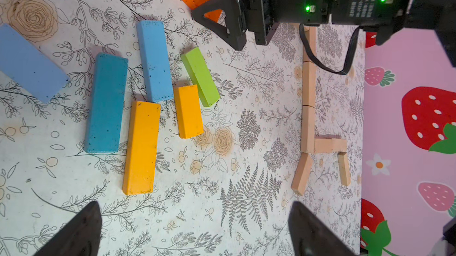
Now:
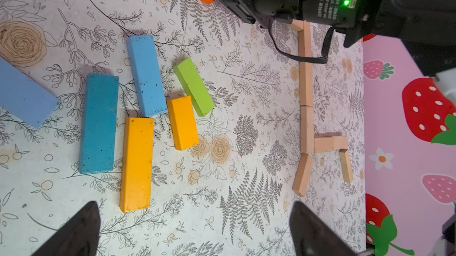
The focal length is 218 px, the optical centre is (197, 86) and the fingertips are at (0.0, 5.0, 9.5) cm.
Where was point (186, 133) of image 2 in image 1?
[191, 122]
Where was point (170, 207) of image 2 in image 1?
[172, 194]
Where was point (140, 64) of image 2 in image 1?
[149, 49]
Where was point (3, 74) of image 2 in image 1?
[15, 46]
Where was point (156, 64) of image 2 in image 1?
[165, 51]
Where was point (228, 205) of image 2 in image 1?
[228, 198]
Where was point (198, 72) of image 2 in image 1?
[205, 62]
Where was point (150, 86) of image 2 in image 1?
[159, 71]
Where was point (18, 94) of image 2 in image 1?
[29, 68]
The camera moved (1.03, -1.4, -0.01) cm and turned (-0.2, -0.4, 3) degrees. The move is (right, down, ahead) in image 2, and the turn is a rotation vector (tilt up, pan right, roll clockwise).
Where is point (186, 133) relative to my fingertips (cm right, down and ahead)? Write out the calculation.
Same point in image 1: (191, 122)
Lens distortion: small, but non-square pixels can throw off triangulation
Depth by eye ≈ 26.9 cm
Right of the camera ≈ -1.3 cm
Down from the camera ≈ 5.5 cm
Offset = (right, down, depth) − fingertips = (-1.3, 5.5, 26.9) − (0.0, 5.0, 9.5) = (-1.3, 0.5, 17.4) cm
Between the fingers? no
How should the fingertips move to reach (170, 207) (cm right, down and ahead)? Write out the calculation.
Same point in image 1: (172, 194)
Lens distortion: small, but non-square pixels can throw off triangulation
Depth by eye ≈ 26.2 cm
Right of the camera ≈ -3.2 cm
Down from the camera ≈ 13.7 cm
Offset = (right, down, depth) − fingertips = (-3.2, 13.7, 26.2) − (0.0, 5.0, 9.5) = (-3.2, 8.7, 16.7) cm
Between the fingers? no
